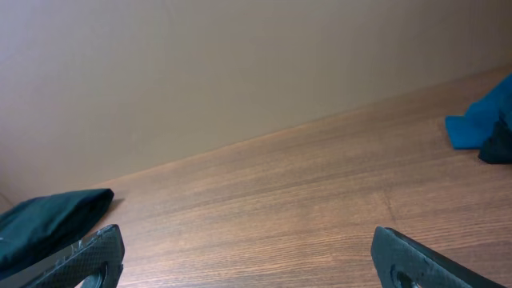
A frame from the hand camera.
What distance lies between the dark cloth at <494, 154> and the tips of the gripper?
36.2 centimetres.
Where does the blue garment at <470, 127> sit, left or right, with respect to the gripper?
Right.
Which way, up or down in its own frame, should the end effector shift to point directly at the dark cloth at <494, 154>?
Down.
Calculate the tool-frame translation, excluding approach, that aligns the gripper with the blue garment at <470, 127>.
Right: 31.4 centimetres; down: 6.3 centimetres.
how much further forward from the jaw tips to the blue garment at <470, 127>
28.1 centimetres.
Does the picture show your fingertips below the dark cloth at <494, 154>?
Yes.
